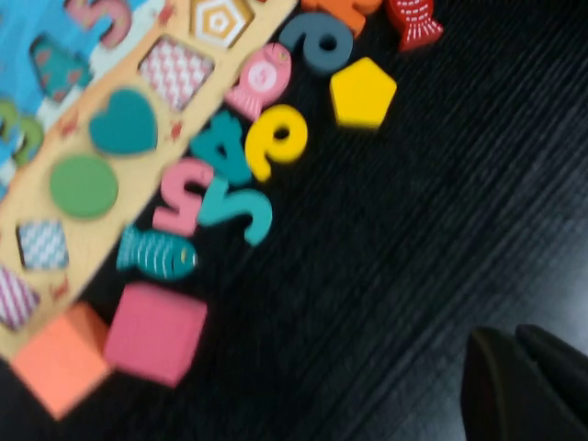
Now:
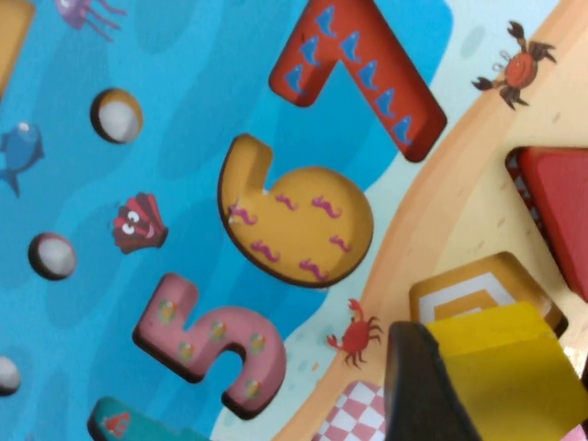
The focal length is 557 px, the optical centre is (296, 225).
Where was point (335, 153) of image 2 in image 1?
out of view
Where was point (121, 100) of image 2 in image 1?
out of view
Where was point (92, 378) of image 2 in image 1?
[38, 22]
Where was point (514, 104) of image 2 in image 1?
out of view
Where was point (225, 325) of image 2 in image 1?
[107, 2]
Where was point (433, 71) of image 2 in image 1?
out of view
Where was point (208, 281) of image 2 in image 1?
out of view
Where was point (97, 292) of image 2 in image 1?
out of view
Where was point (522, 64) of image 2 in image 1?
out of view
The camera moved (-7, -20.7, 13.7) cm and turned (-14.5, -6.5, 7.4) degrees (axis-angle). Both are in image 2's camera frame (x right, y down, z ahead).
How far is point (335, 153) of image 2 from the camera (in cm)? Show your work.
In image 1: out of view, so can't triangulate
Depth by eye ≈ 12.7 cm
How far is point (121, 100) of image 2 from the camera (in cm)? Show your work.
In image 1: out of view, so can't triangulate
Depth by eye ≈ 13.0 cm
